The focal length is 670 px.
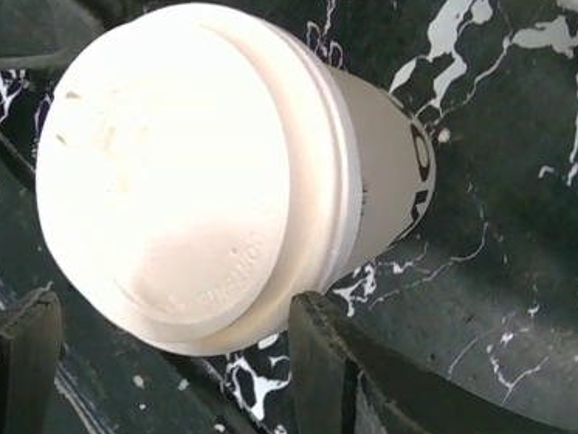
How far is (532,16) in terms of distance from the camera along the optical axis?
23.0 centimetres

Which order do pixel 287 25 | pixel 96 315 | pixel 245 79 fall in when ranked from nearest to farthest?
pixel 245 79 → pixel 287 25 → pixel 96 315

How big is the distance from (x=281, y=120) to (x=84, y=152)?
0.187 feet

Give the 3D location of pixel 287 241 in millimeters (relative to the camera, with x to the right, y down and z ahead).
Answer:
(-1, 5, 146)

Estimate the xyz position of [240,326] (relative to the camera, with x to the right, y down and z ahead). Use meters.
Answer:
(-0.012, 0.026, 0.158)

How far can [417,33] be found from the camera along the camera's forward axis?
248 mm

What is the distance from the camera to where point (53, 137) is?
0.563ft

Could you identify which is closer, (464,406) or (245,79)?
(464,406)

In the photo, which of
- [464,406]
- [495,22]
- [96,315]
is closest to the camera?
[464,406]

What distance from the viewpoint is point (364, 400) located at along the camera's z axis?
8.6 cm

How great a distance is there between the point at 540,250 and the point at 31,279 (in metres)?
0.268

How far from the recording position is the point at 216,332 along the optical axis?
15.9 cm

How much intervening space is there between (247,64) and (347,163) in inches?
1.20

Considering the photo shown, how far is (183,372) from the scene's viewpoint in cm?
32.1

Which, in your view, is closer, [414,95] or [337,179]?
[337,179]

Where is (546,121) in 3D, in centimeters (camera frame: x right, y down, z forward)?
(8.3, -3.1, 23.1)

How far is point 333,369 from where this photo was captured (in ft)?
0.327

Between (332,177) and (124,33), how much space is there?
2.43 inches

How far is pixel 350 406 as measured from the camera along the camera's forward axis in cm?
9.0

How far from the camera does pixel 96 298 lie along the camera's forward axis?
0.170 metres

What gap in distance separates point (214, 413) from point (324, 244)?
190 millimetres

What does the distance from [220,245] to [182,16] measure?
0.054 m
